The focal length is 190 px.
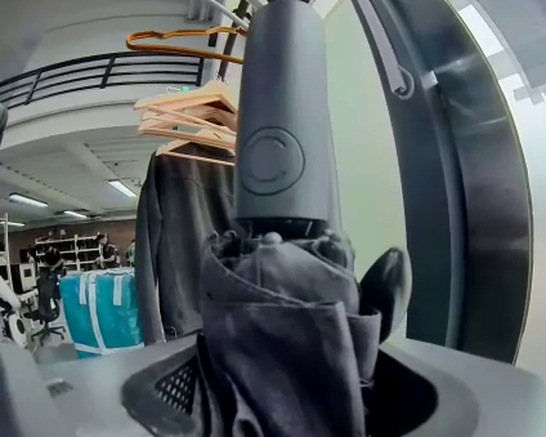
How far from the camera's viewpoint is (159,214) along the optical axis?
1.872 ft

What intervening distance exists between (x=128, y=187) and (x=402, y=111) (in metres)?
4.43

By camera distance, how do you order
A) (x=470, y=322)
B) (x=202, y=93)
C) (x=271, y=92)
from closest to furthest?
1. (x=271, y=92)
2. (x=470, y=322)
3. (x=202, y=93)

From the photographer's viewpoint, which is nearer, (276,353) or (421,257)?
(276,353)

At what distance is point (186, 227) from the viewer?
617mm

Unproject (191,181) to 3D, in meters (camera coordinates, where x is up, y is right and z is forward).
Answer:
(0.131, -0.284, 0.659)

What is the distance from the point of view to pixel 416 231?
9.63 inches

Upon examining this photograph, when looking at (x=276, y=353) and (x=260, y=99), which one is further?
(x=260, y=99)

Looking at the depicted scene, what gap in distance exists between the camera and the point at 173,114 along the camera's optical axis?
0.41m

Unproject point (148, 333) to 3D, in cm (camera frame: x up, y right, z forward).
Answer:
(-33.3, -38.4, 48.6)

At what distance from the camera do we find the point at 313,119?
0.09 m

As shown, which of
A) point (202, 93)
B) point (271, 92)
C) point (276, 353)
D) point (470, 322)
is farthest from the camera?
point (202, 93)

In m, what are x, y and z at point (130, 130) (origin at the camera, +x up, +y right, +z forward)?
(0.997, -1.614, 1.904)

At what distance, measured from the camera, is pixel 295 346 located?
0.06 meters

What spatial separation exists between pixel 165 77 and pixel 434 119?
301.3 centimetres

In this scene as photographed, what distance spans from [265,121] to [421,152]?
26.8cm

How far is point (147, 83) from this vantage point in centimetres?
204.6

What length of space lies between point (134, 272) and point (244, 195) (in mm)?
638

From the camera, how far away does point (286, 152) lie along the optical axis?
88 mm

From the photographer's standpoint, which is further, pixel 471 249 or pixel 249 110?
pixel 471 249

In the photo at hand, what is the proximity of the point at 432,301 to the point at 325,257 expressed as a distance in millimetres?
269

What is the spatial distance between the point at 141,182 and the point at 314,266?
14.539ft

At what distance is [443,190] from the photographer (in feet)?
0.68
